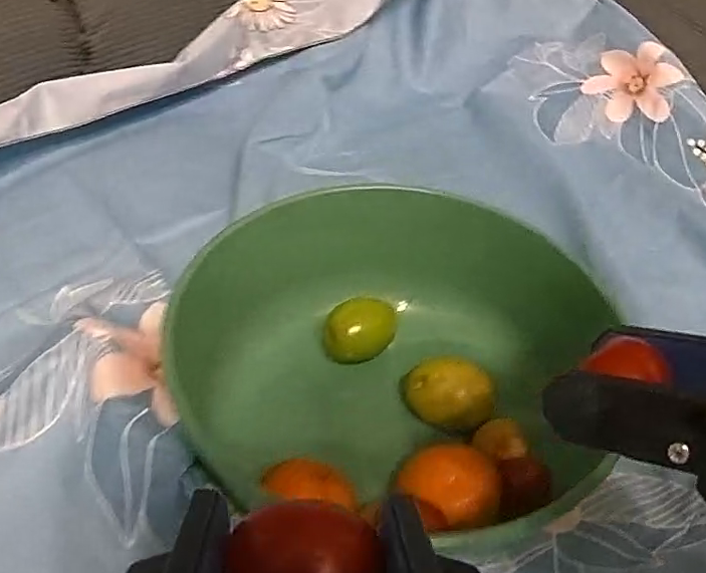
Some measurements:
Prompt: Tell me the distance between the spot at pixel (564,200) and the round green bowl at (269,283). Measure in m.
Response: 0.265 metres

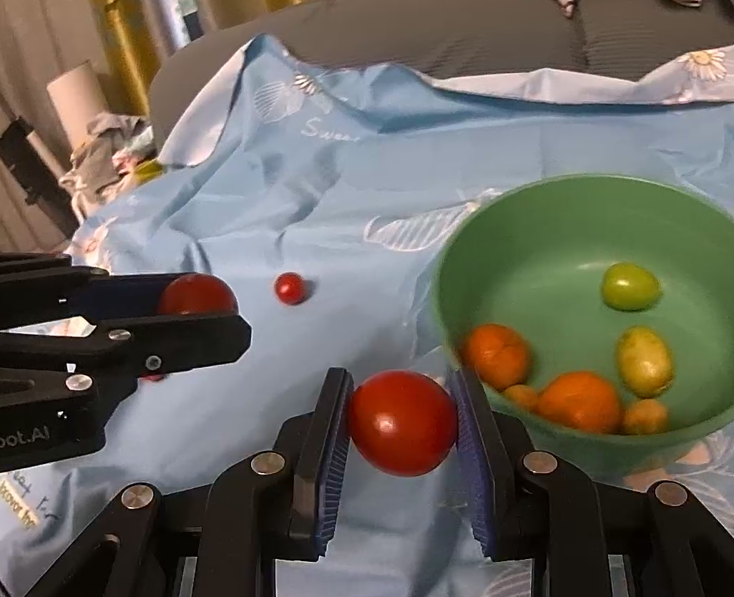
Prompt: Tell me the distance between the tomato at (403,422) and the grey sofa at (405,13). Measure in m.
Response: 0.632 metres

